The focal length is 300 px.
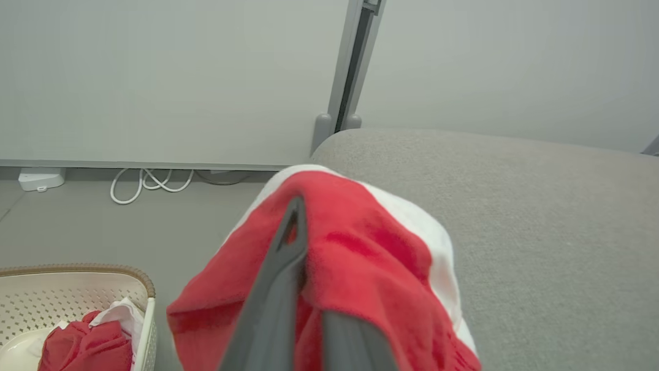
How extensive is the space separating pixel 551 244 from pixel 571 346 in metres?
0.109

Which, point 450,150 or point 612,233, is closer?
point 612,233

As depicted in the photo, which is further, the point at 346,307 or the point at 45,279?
the point at 45,279

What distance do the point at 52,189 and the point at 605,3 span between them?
4.527 ft

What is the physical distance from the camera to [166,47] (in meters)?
0.566

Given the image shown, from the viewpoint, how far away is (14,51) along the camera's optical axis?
1.666 feet

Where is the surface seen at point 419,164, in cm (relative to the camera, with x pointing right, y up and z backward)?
(11.6, 2.8, -39.7)

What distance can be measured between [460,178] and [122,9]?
2.073 feet

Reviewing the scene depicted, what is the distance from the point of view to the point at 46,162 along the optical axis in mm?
659

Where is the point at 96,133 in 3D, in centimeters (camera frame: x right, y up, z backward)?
(-53.2, 11.8, -64.4)

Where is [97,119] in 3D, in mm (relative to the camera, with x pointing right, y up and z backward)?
(-514, 146, -624)

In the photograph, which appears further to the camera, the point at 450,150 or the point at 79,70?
the point at 79,70

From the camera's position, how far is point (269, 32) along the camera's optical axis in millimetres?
590

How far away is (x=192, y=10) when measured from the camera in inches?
21.11

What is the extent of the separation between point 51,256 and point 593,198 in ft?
3.072

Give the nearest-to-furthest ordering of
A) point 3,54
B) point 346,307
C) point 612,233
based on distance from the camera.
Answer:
point 346,307
point 612,233
point 3,54

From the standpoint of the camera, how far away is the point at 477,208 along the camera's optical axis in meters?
0.337

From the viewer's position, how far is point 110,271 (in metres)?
0.414

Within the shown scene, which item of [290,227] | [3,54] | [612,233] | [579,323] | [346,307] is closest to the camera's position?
[346,307]

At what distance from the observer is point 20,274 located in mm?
382

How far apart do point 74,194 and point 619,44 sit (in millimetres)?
1404

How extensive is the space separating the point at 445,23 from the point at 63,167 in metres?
0.986

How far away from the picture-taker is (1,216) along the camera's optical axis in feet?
1.972
